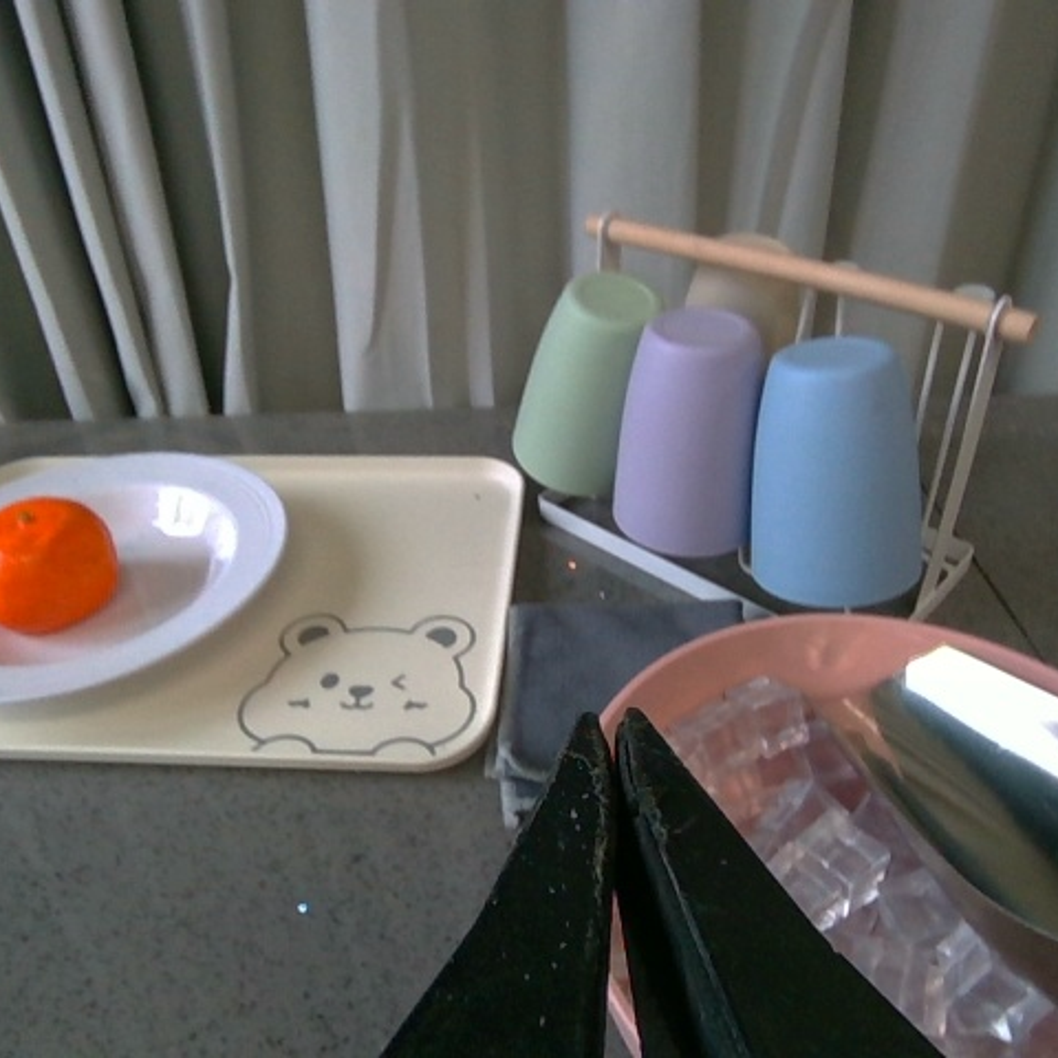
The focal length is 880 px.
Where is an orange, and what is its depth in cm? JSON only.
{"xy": [38, 560], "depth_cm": 44.0}
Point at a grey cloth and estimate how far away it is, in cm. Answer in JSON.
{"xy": [571, 651], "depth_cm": 43.1}
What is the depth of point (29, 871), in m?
0.35
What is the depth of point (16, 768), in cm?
39.3
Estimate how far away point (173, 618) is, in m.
0.46
